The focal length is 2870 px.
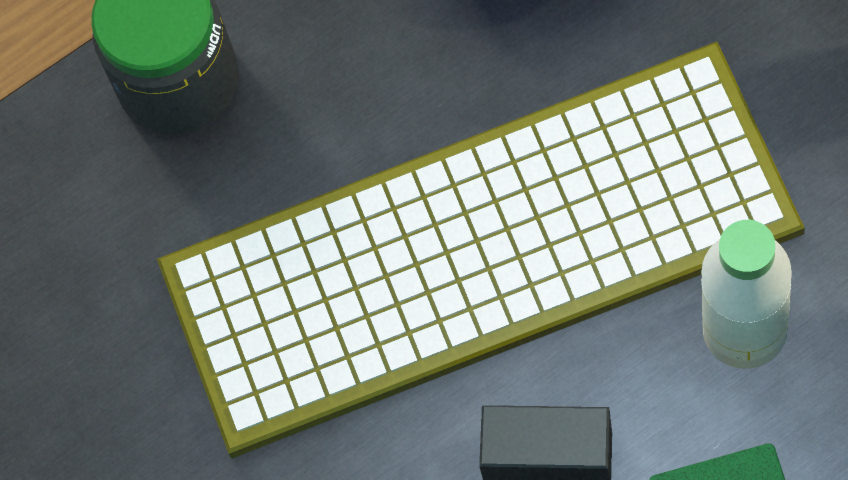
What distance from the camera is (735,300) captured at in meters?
1.560

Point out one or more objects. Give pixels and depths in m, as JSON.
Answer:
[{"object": "keyboard", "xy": [473, 248], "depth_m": 1.676}, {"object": "block", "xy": [545, 443], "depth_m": 1.594}]

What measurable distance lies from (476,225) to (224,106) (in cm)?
17.5

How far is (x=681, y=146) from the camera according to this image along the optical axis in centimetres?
169.0

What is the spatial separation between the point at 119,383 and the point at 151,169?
0.447 ft

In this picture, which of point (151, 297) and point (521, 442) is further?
point (151, 297)

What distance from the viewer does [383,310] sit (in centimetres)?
167.1

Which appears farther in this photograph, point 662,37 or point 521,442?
point 662,37

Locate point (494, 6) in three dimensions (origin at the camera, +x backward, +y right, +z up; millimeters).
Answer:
(-1751, 43, 142)

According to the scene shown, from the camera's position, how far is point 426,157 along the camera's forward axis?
1.703m

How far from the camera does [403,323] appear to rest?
1.667m

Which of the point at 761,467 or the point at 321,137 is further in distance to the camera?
the point at 321,137

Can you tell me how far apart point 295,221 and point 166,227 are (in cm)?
8.1

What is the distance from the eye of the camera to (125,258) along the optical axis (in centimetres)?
171.4

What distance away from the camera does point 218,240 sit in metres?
1.697

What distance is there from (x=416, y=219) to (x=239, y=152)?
0.403ft

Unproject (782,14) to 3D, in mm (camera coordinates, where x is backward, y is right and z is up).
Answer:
(-1730, 216, 136)

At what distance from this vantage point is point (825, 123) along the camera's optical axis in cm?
170.2
